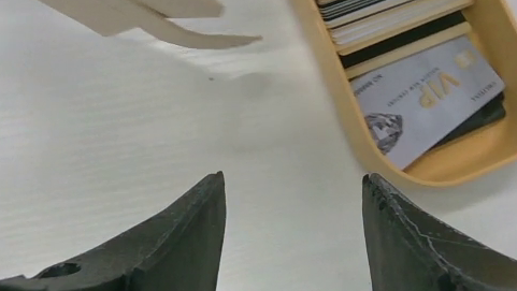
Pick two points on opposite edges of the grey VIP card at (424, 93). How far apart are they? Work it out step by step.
Physical size ≈ 4.9 cm
Edge pixels: (398, 61), (452, 129)
Apparent size = √((452 - 398)² + (129 - 61)²) = 87 px
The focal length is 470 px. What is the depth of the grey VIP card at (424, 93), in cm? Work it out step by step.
Distance = focal length · physical size / apparent size = 470 · 4.9 / 87 = 26.5 cm
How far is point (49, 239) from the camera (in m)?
0.243
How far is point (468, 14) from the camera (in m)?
0.273
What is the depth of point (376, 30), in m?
0.249
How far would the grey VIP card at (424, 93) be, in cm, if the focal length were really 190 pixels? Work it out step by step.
Distance = focal length · physical size / apparent size = 190 · 4.9 / 87 = 10.7 cm
